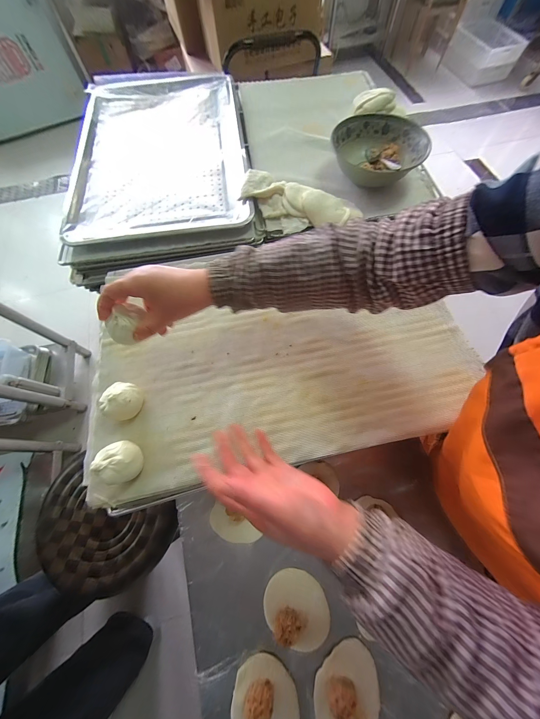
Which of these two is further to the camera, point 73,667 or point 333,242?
point 73,667

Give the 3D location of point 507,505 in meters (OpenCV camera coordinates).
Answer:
(0.188, 0.116, 0.187)

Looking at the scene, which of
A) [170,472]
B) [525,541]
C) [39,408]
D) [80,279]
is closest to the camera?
[525,541]

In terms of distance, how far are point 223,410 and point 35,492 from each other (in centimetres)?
128.4

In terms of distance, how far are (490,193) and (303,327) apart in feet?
0.843

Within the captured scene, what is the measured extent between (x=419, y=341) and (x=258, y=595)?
50.4 centimetres

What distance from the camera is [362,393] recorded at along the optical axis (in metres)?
0.358

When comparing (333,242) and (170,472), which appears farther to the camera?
(170,472)

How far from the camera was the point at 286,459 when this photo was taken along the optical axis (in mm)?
323

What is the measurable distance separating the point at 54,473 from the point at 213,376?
1.282 meters

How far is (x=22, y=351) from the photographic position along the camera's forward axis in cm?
118.8

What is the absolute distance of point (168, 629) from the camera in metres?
0.927

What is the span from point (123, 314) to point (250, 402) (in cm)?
20.4

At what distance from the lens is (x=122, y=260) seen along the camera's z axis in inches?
19.15

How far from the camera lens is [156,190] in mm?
536

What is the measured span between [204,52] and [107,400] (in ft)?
6.449

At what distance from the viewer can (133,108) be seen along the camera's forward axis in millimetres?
663

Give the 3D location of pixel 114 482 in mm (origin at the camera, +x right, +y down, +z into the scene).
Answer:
(-195, 154, 297)

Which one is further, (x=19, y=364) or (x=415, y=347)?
(x=19, y=364)

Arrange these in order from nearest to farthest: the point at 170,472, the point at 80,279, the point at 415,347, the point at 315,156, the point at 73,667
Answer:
the point at 170,472 < the point at 415,347 < the point at 80,279 < the point at 315,156 < the point at 73,667

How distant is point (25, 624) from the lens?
0.567m

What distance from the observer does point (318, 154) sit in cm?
57.5

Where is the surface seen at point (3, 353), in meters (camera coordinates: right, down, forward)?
(-1.350, -0.033, 1.198)
